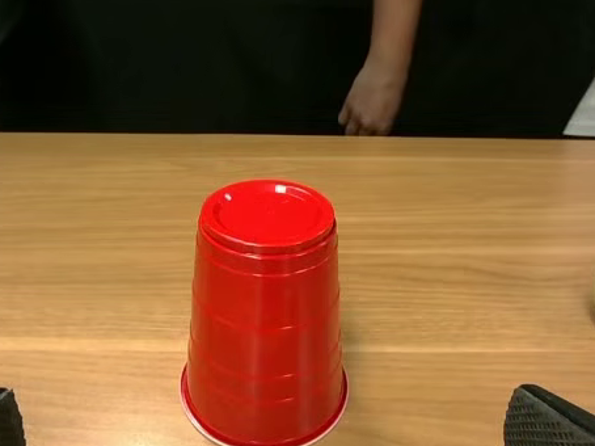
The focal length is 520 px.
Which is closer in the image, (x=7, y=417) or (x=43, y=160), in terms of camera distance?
(x=7, y=417)

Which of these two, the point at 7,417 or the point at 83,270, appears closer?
the point at 7,417

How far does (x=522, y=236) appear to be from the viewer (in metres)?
0.444

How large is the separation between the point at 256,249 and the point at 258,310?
0.028 m

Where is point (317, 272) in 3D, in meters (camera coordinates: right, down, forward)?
(0.009, 0.022, 0.227)

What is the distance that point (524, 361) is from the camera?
31.8cm

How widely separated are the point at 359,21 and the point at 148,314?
1.498ft

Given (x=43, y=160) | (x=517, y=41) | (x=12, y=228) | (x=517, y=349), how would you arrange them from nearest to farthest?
1. (x=517, y=349)
2. (x=12, y=228)
3. (x=43, y=160)
4. (x=517, y=41)

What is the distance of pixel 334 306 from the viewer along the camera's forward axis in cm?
24.7

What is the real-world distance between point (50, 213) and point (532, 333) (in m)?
0.393

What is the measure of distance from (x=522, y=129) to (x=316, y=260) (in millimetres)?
575

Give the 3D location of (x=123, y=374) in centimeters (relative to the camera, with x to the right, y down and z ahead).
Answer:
(-10.1, 8.8, 28.9)

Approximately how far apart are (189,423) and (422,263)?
220mm

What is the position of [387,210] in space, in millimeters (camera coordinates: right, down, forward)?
(80, -11, 473)

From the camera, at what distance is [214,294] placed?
0.744ft

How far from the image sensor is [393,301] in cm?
36.1

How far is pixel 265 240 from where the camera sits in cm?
21.6

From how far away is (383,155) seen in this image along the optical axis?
1.899ft

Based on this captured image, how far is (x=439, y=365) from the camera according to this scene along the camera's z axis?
311mm

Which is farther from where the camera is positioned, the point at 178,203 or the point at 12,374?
the point at 178,203

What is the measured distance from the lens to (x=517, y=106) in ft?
2.253

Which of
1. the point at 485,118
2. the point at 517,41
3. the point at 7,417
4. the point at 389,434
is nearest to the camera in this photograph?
the point at 7,417

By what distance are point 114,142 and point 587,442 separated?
1.906 ft
